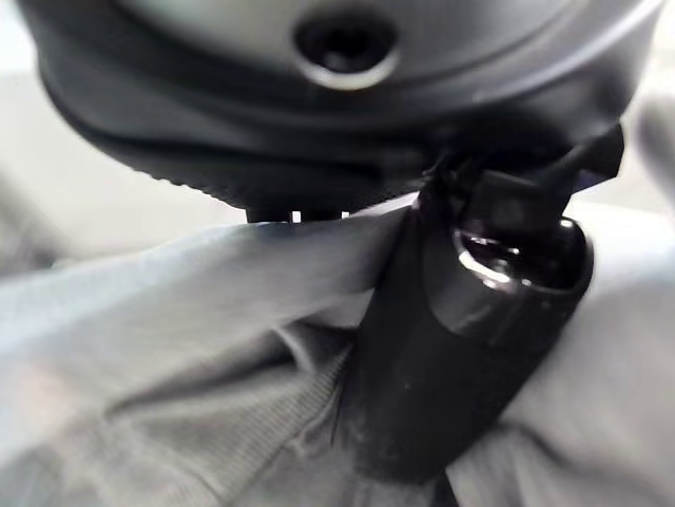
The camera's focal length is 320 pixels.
### Estimate depth: the spot at pixel 439,333. (in cm)
7.2

### In the actual world, the spot at pixel 381,189 is how far from the spot at pixel 660,456? (in cm)
8.7

### What's the spatial distance between the spot at pixel 466,161 and the spot at pixel 332,255? (in cm)
3.8

### If you measured straight from the spot at pixel 171,308 to the spot at pixel 380,112 with a ruler, what would you get? (in cm)
7.6

### please estimate depth for the spot at pixel 171,308
(in cm)
8.9

### Please identify which of the spot at pixel 332,255 and the spot at pixel 380,112 is nearest the camera.
spot at pixel 380,112

### Need depth of the spot at pixel 381,189 from the camera. (in cm)
7.6

### Report the depth value at the spot at pixel 466,161. (in cm)
6.5

